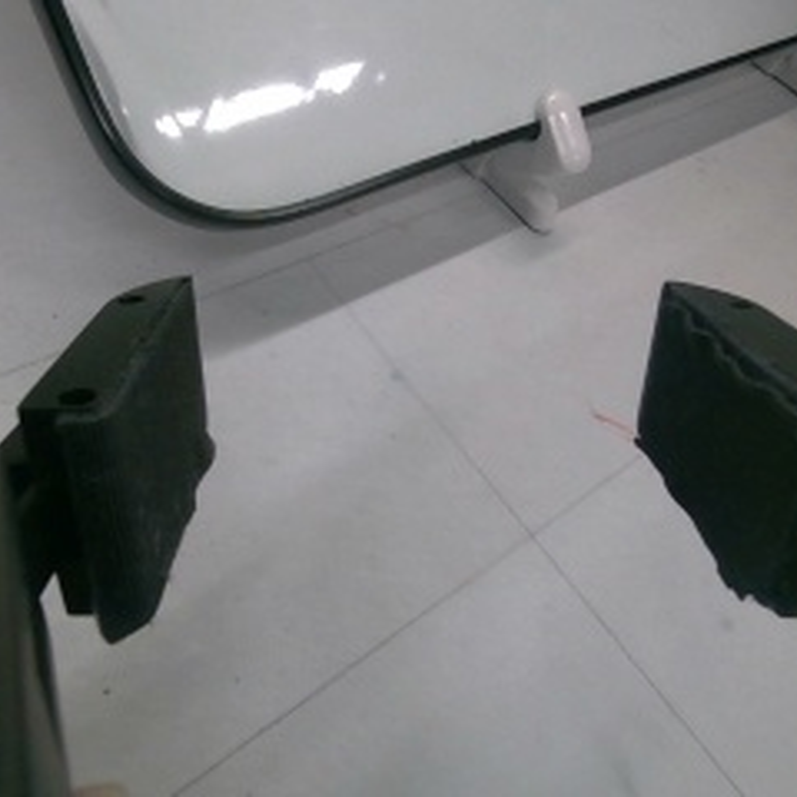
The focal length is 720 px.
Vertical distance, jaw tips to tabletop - 5.7 cm
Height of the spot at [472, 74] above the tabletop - 4.2 cm
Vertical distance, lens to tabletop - 14.2 cm
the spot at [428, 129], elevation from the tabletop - 3.6 cm
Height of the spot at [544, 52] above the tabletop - 4.3 cm
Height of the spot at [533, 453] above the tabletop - 0.0 cm
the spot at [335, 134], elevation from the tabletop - 3.8 cm
